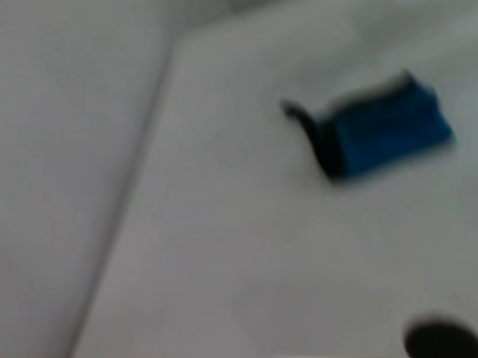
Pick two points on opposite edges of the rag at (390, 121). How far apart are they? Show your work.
Real size: about 12.1 cm
Edges: (310, 141), (439, 110)
Size in pixels = sqrt((439 - 310)^2 + (141 - 110)^2) = 133 px
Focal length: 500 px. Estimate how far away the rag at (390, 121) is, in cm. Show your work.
Distance from the camera = focal length * real size / size in pixels = 500 * 12.1 / 133 = 45.5 cm
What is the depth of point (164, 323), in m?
0.430
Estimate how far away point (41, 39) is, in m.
0.510
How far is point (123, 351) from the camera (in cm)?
42.5
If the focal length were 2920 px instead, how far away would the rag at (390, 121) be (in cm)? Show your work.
Distance from the camera = focal length * real size / size in pixels = 2920 * 12.1 / 133 = 265.7 cm
